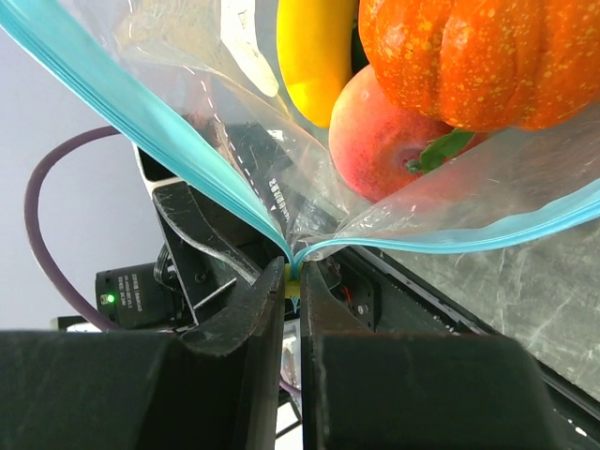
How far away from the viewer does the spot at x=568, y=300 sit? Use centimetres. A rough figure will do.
roughly 20 cm
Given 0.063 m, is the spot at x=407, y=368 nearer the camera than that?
yes
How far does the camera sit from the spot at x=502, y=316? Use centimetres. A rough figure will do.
roughly 24 cm
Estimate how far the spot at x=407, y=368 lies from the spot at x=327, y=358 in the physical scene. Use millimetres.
roughly 7 mm
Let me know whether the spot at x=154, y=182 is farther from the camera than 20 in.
no
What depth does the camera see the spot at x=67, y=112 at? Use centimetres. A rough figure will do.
roughly 58 cm
